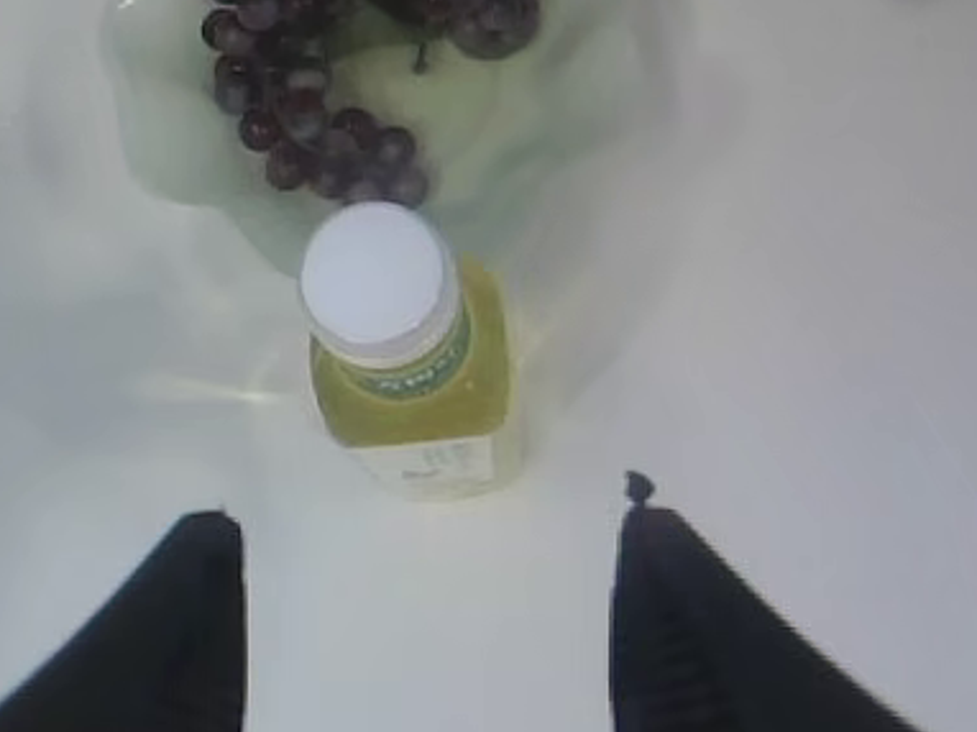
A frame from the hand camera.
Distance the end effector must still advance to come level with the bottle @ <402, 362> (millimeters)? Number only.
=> 196
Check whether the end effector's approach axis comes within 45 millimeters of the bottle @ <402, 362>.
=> no
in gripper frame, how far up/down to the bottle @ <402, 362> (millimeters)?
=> down: 67
